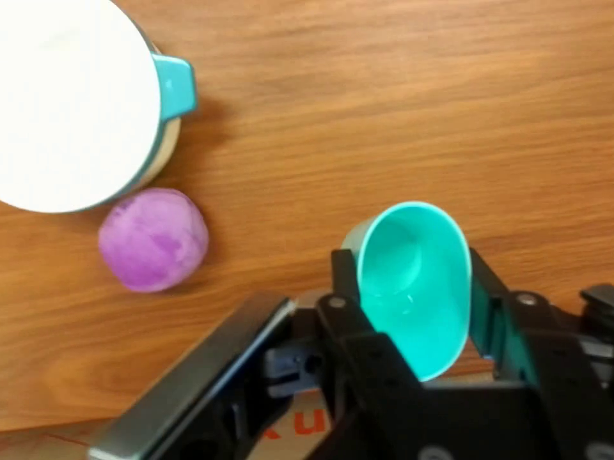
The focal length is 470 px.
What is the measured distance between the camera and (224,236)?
334 millimetres

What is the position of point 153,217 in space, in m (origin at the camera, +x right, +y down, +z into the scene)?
(-0.090, -0.007, 0.280)

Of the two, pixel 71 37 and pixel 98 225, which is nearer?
pixel 71 37

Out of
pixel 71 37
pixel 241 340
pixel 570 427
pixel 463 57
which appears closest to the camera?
pixel 570 427

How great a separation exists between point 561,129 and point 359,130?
0.457 feet

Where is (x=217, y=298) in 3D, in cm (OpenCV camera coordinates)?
(-6.4, 4.9, 34.0)

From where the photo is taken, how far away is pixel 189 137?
325mm

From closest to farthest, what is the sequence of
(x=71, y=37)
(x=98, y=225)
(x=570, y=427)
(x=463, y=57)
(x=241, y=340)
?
(x=570, y=427)
(x=241, y=340)
(x=71, y=37)
(x=463, y=57)
(x=98, y=225)

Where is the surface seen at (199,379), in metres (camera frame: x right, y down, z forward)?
(-0.022, 0.030, 0.096)

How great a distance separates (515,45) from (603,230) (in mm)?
145

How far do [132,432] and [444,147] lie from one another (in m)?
0.284

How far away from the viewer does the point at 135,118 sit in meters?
0.262

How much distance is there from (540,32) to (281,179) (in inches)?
7.86

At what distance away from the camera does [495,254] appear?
0.330 metres

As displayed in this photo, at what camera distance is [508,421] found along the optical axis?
0.085 meters

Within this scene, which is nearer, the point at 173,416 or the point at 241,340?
the point at 173,416

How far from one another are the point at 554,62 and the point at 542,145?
5.5cm

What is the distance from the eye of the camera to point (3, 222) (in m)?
0.337

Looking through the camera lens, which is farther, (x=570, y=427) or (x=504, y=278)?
(x=504, y=278)

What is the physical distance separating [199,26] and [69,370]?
0.859 feet

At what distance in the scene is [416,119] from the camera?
12.55 inches

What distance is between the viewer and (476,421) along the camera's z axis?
85mm

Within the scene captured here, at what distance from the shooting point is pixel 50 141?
0.884 ft
